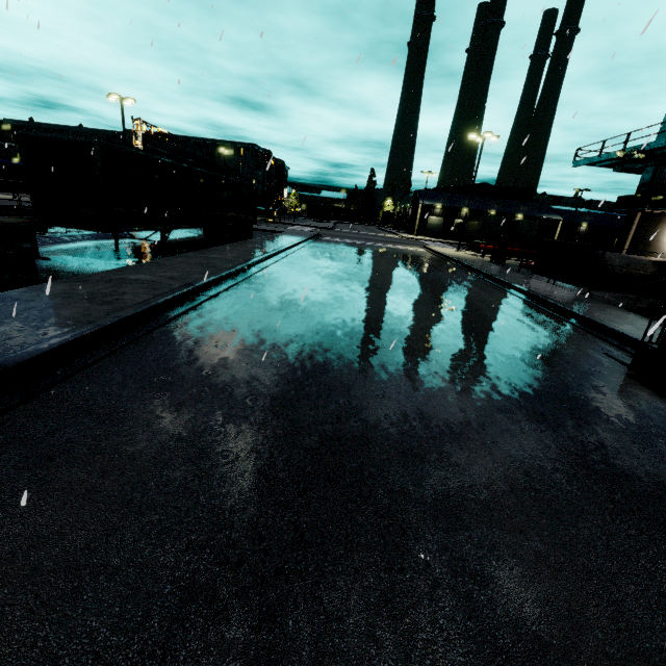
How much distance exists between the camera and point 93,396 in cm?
410

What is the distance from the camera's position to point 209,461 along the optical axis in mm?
3303

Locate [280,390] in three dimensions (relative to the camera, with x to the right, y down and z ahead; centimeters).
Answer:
(-75, 82, 473)

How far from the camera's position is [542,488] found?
3459mm

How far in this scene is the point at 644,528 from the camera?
3.12m

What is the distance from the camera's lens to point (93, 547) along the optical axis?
239 centimetres

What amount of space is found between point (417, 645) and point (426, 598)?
30 cm

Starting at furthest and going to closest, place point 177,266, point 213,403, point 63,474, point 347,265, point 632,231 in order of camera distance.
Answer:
point 632,231 → point 347,265 → point 177,266 → point 213,403 → point 63,474

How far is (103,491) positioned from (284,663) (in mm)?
1998

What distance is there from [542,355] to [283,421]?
624 centimetres

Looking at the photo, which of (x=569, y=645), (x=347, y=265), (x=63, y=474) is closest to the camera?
(x=569, y=645)

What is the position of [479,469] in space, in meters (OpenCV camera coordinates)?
(1.59, 1.49, 3.62)

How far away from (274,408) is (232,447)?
2.84ft

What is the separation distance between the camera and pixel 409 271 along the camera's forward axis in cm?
1775

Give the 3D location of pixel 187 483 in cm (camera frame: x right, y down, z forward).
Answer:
(-132, 137, 302)

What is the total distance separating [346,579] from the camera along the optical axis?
2381mm

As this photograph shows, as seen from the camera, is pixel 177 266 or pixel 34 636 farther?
pixel 177 266

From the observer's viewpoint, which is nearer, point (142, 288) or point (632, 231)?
point (142, 288)

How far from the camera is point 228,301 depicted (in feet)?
28.4

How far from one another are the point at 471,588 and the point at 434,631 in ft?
1.50

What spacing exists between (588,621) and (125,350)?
6215 mm

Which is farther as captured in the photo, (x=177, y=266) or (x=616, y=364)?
(x=177, y=266)

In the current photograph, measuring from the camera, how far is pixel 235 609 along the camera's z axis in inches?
83.8
